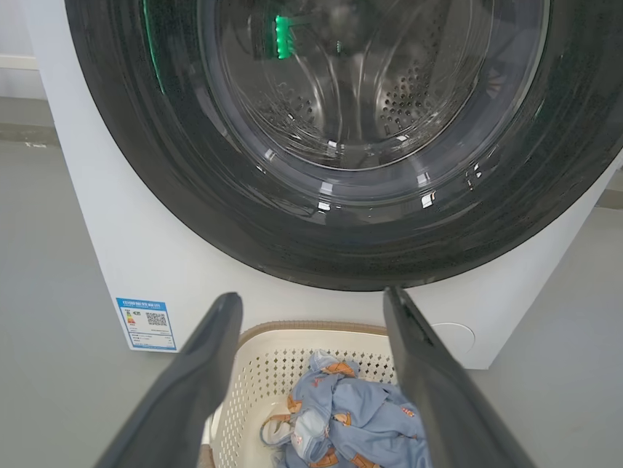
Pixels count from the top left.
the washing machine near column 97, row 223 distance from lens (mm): 407
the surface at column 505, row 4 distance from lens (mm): 292
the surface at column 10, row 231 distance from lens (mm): 766
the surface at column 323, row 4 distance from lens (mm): 317
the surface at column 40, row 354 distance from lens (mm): 542
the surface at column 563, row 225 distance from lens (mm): 410
